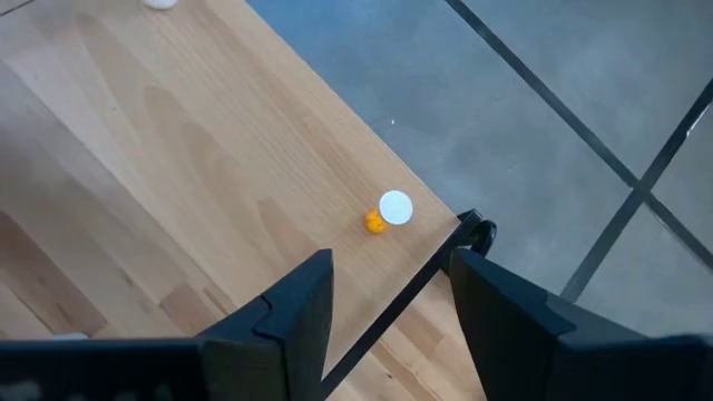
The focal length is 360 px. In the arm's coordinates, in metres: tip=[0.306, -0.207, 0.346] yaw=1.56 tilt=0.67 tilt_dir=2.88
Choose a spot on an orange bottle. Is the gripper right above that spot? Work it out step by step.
Orange bottle: pixel (383, 212)
Where the gripper would land: (328, 292)
Gap right in the picture ≈ 0.033 m
Gap up in the picture ≈ 0.055 m
Picture right, in the arm's axes = (cos(yaw), sin(yaw)) = (cos(1.56), sin(1.56)) = (0.011, 1.000)
Picture up, in the arm's axes = (-sin(yaw), cos(yaw)) = (-1.000, 0.011)
Move = gap right * picture right + gap up * picture up = 0.033 * (0.011, 1.000) + 0.055 * (-1.000, 0.011) = (-0.055, 0.034) m
New position = tip + move = (0.306, -0.207) + (-0.055, 0.034) = (0.251, -0.173) m
Length of the move = sqrt((-0.055)^2 + 0.034^2) = 0.065 m
Lined up (within 0.02 m)? 0.065 >= 0.02, so no
